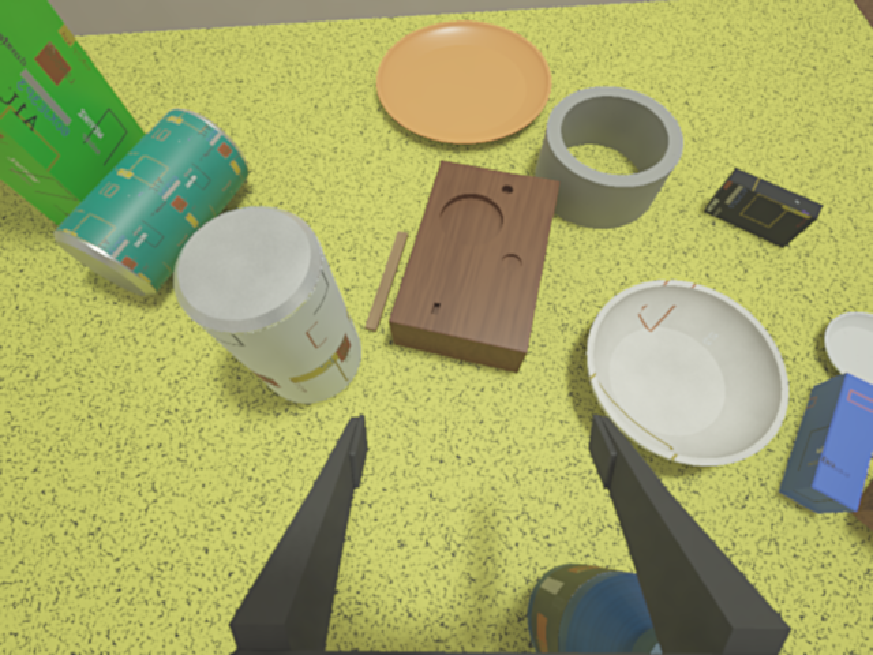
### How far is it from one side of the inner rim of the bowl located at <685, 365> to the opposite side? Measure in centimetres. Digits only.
10.8

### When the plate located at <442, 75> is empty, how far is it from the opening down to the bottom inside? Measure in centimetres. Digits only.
1.0

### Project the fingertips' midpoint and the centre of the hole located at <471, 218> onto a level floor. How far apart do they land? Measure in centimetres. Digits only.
16.4

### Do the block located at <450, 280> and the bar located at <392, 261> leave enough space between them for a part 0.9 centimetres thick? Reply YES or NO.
YES

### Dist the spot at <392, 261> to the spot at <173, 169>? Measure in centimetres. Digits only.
15.5

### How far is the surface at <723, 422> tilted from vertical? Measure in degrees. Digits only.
51

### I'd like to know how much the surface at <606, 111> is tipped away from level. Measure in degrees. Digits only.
90

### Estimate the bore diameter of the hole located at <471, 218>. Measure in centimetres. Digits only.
4.3

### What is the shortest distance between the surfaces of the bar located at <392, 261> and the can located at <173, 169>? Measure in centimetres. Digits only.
12.2

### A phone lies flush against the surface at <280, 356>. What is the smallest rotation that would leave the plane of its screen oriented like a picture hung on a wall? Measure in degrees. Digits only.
0

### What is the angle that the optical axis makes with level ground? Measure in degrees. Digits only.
66

